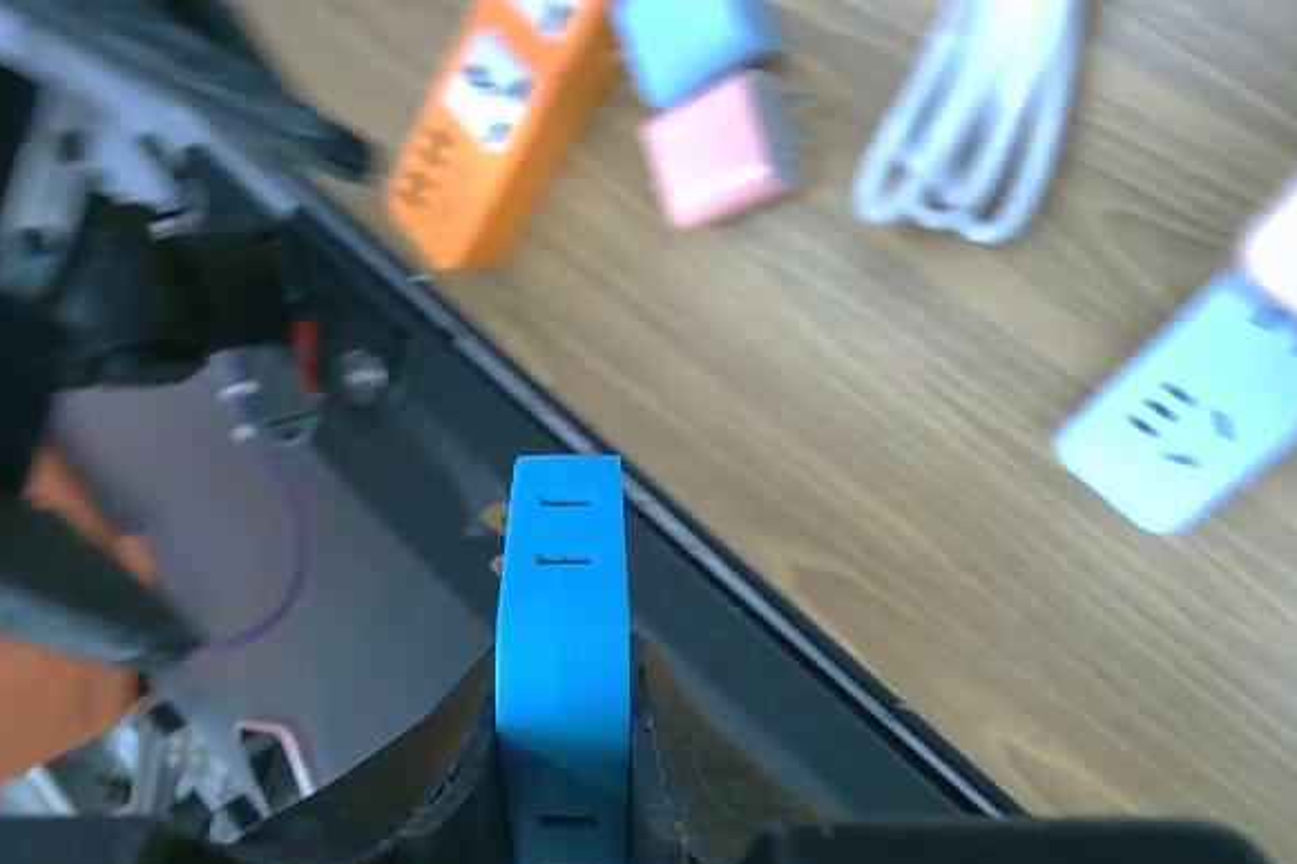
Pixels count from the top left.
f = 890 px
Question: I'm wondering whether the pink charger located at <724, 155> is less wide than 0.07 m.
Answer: Yes

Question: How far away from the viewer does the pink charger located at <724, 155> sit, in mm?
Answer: 303

